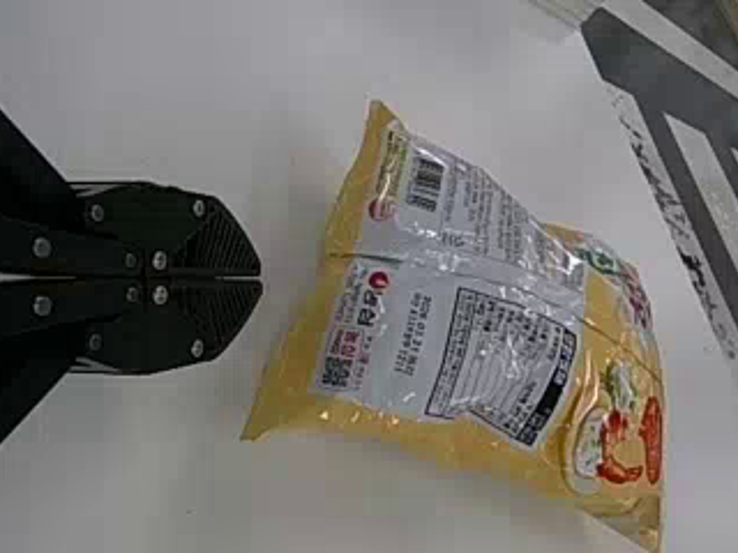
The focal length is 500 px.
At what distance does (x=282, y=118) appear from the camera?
0.31 meters

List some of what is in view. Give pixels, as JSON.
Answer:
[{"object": "yellow bag", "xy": [462, 321]}]

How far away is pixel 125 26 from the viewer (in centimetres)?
28.1

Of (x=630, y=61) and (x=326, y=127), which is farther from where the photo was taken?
(x=630, y=61)

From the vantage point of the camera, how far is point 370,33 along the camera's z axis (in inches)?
15.57

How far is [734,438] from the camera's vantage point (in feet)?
1.34

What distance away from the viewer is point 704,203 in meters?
2.66

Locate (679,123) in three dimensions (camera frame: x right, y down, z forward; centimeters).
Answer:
(199.0, -98.9, 302.3)

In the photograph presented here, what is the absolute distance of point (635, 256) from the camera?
0.46 m

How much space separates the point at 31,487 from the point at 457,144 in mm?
330

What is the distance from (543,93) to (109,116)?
16.30 inches

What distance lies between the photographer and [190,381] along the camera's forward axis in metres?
0.22

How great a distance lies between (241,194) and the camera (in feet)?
0.87

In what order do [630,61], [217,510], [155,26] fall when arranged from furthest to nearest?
1. [630,61]
2. [155,26]
3. [217,510]

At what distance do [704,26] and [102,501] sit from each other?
20.613 feet

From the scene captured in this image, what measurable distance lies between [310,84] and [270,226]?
122 mm

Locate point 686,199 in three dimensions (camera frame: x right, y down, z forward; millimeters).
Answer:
(1722, -422, 2559)

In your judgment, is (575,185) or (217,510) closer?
(217,510)
